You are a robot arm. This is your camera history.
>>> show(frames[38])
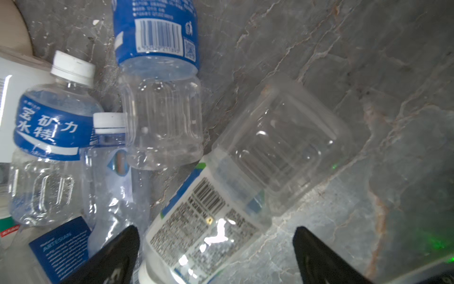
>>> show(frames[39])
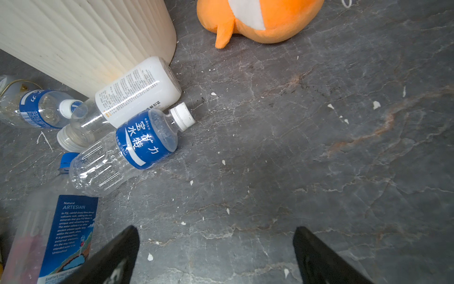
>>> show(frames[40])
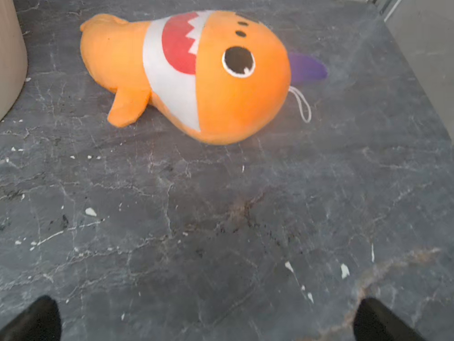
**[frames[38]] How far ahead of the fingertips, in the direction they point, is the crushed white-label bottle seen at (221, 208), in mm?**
9 mm forward.

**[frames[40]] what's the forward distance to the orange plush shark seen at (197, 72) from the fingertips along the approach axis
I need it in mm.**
I'd say 151 mm.

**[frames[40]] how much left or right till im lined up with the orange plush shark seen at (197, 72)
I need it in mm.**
5 mm to the left, more or less.

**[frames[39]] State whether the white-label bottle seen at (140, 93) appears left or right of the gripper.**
Should be left.

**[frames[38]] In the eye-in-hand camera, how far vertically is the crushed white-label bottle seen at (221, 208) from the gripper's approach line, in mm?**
Offset is 9 mm up.

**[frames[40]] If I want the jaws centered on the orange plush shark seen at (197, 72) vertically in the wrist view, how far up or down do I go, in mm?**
28 mm up in the wrist view.

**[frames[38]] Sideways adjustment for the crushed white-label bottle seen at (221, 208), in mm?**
Around 4 mm to the right.

